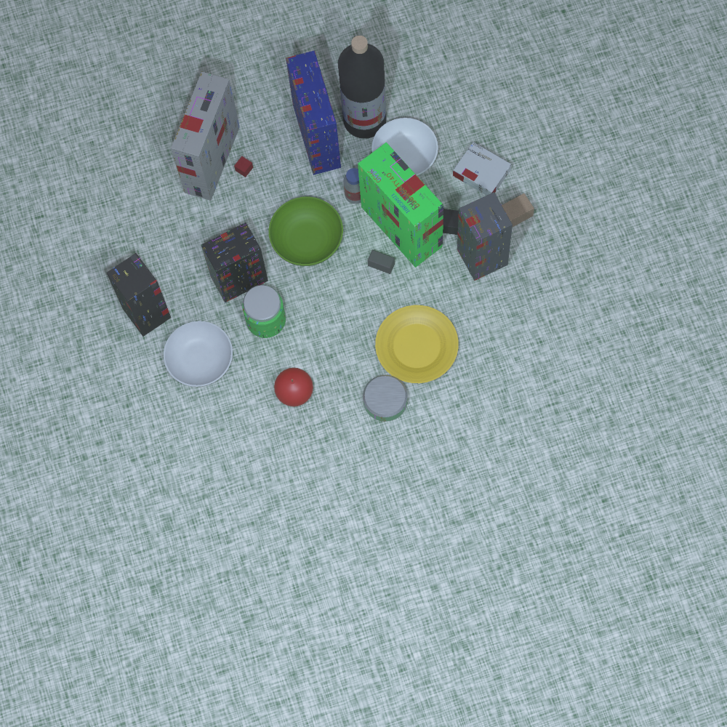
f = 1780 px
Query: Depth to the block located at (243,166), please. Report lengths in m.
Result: 3.55
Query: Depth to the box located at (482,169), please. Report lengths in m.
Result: 3.52
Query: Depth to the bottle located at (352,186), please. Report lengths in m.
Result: 3.48
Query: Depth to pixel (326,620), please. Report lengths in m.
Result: 3.27
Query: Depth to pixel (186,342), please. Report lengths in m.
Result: 3.45
